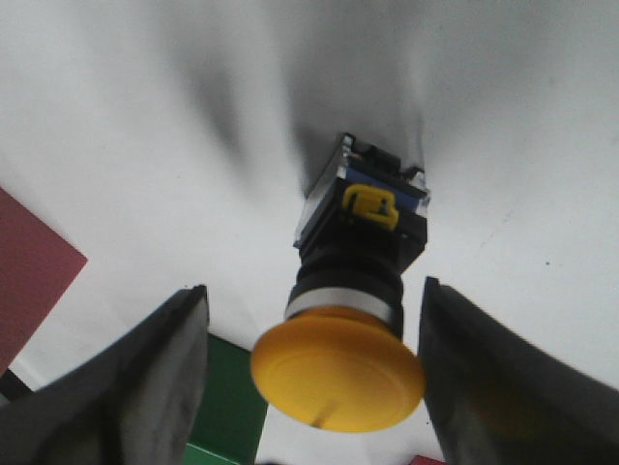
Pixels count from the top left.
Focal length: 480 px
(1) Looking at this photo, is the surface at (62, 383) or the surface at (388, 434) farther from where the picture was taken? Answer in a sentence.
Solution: Of the surface at (62, 383) and the surface at (388, 434), the one with the larger depth is the surface at (388, 434).
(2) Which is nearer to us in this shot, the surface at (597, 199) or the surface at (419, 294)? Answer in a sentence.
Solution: Between the surface at (597, 199) and the surface at (419, 294), the one closer to the camera is the surface at (597, 199).
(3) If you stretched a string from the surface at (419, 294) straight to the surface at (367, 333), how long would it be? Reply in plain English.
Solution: Straight-line distance, the surface at (419, 294) to the surface at (367, 333): 9.1 centimeters.
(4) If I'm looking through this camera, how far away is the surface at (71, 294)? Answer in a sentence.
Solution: From the viewpoint of this photo, the surface at (71, 294) is 21.6 centimeters away.
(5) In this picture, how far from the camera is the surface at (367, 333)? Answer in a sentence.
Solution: Measured from the camera, the surface at (367, 333) is 9.1 centimeters away.
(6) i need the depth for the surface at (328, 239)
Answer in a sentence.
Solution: From the viewpoint of this photo, the surface at (328, 239) is 12.2 centimeters away.
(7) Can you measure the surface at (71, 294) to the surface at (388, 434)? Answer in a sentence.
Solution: distance from the surface at (71, 294) to the surface at (388, 434) is roughly 16.7 centimeters
